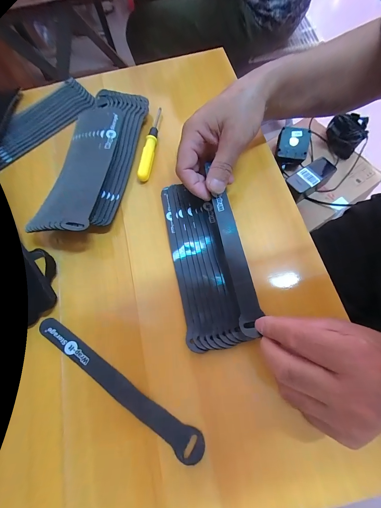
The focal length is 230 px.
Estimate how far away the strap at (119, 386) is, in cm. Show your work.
Endpoints: (49, 318), (202, 457)
Actual size ≈ 20.2 cm
Size in the image = √((202 − 49)² + (457 − 318)²) = 207 px
Distance = focal length × actual size ÷ size in the image = 230 × 20.2 ÷ 207 = 22.4 cm
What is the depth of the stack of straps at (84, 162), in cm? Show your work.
Endpoints: (131, 94), (66, 230)
Actual size ≈ 19.6 cm
Size in the image = √((131 − 66)² + (230 − 94)²) = 151 px
Distance = focal length × actual size ÷ size in the image = 230 × 19.6 ÷ 151 = 29.9 cm
